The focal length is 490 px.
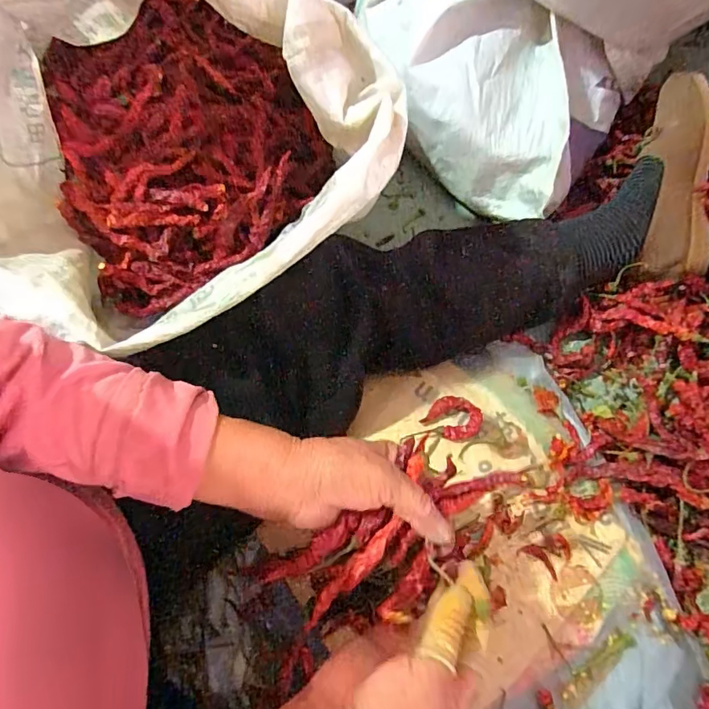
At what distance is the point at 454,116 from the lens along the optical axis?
56.6 cm

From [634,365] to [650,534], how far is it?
180mm

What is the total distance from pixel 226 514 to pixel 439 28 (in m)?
0.553

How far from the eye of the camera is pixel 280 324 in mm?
430

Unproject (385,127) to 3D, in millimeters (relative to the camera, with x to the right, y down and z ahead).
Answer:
(22, -162, 353)

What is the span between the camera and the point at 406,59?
22.29 inches

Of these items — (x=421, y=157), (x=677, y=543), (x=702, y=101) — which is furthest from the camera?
(x=421, y=157)

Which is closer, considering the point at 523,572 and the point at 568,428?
the point at 523,572

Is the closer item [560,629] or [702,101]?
[560,629]

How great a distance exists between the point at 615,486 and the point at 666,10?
498 mm

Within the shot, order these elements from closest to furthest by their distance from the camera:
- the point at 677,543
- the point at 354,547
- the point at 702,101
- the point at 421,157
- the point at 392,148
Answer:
the point at 354,547 → the point at 392,148 → the point at 677,543 → the point at 702,101 → the point at 421,157

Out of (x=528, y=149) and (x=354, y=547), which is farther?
(x=528, y=149)

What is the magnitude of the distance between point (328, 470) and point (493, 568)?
193mm

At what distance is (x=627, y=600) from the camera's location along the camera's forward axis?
0.404 metres

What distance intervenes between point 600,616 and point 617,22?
1.944 ft

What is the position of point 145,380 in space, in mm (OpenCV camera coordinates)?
(-134, 17, 317)

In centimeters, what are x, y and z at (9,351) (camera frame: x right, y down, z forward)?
(-19.9, -0.2, 28.6)

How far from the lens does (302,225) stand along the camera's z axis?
1.175 ft

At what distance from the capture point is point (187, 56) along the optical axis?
0.516 metres

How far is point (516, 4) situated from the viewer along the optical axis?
536mm

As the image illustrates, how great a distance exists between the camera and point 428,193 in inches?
26.03

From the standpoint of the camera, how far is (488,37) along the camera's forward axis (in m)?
0.557

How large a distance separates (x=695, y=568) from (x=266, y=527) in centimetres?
38.0
